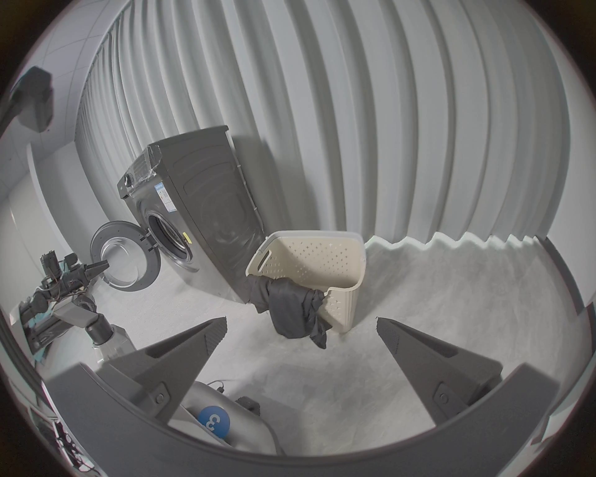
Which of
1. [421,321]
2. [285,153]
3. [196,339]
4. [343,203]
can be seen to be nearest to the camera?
[196,339]

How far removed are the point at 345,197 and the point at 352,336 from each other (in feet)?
2.320

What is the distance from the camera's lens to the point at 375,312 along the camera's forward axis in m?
0.644

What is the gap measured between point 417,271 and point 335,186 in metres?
0.643

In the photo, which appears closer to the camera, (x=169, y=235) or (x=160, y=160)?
(x=160, y=160)

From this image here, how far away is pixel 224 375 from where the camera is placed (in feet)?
1.763

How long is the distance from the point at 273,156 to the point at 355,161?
423 mm

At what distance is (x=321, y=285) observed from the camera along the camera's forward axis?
2.673 ft

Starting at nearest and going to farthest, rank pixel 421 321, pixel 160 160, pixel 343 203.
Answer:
pixel 160 160 < pixel 421 321 < pixel 343 203

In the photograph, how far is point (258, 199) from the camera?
0.980 metres

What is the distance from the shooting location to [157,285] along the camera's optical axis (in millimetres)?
1134

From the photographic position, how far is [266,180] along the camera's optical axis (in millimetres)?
949

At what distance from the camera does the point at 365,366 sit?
1.565 feet

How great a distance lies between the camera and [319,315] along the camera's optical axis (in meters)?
0.543

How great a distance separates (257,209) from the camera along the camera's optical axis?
100.5cm

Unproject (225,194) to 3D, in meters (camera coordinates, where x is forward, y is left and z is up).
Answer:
(0.679, 0.328, 0.194)

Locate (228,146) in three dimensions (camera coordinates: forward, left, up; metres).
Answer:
(0.672, 0.330, 0.435)

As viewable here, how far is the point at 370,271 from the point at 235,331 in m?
0.777

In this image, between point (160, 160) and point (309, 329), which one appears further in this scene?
point (309, 329)

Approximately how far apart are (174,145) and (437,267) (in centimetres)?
132.5

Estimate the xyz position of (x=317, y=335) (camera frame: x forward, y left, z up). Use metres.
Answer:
(0.481, -0.063, -0.323)

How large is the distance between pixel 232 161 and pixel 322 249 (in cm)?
59.5
